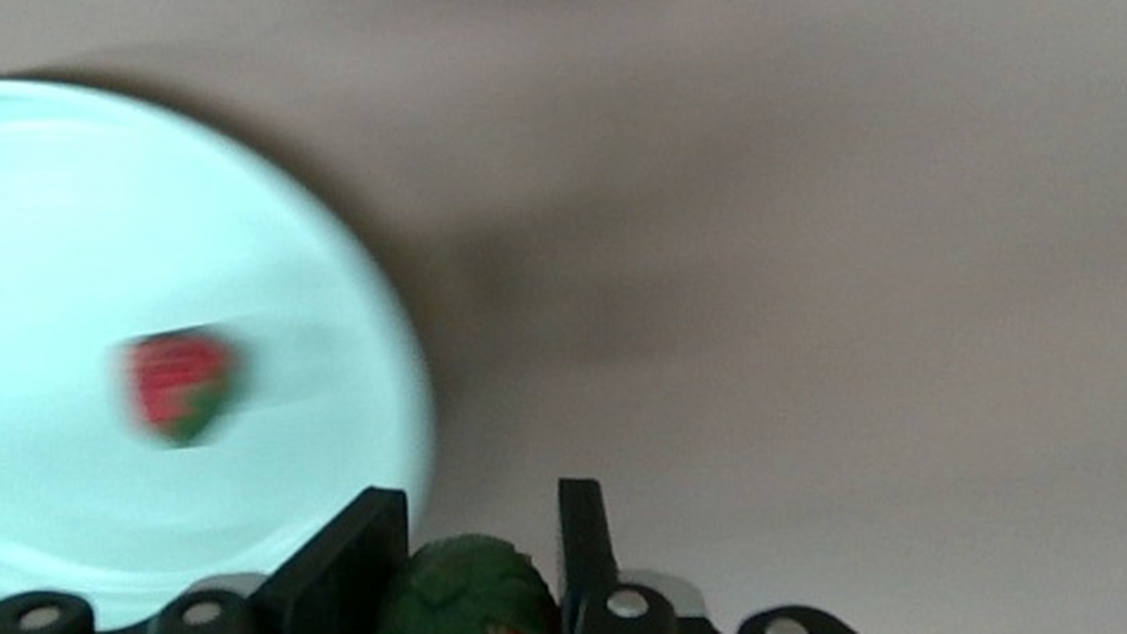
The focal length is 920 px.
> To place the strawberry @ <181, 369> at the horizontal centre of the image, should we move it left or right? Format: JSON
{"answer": "right"}
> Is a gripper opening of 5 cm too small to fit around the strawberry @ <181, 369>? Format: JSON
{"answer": false}
